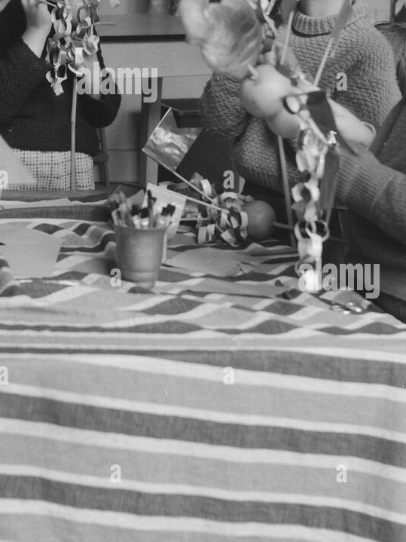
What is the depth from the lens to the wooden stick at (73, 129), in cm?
203.5
